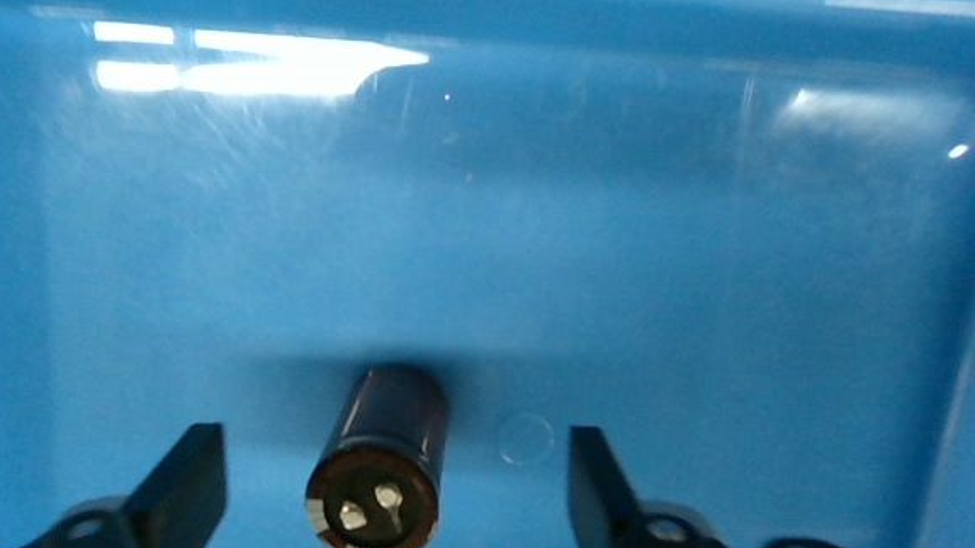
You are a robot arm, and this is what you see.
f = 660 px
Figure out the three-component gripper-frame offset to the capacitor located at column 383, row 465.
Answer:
Go 0.1 cm to the left, 1.4 cm up and 2.7 cm back.
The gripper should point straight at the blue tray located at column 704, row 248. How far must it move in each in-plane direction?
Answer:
Move 8.0 cm to the right and 5.4 cm up to align with the blue tray located at column 704, row 248.
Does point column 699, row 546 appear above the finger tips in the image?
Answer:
No.
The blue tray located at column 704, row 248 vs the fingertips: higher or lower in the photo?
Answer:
The blue tray located at column 704, row 248 is higher in the photo.
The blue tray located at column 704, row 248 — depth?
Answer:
Approximately 17.1 cm.
